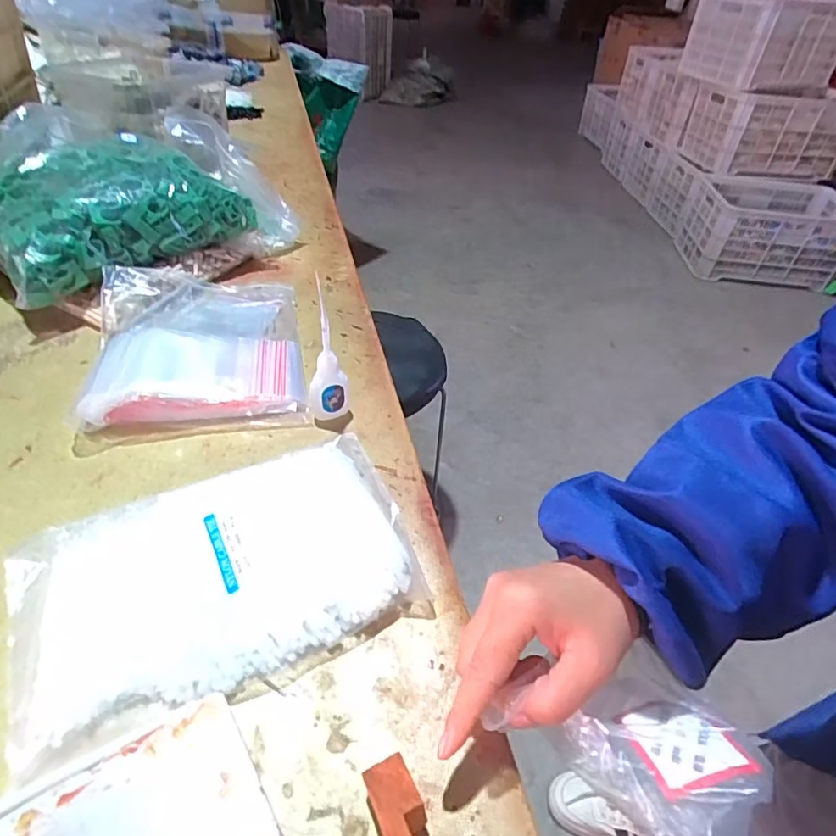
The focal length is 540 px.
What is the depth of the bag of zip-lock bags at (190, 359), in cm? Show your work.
Edges: (76, 403), (306, 403)
True size ≈ 22.2 cm
Size in pixels = 306 − 76 = 230 px
Depth = focal length × true size ÷ size in pixels = 540 × 22.2 ÷ 230 = 52.1 cm
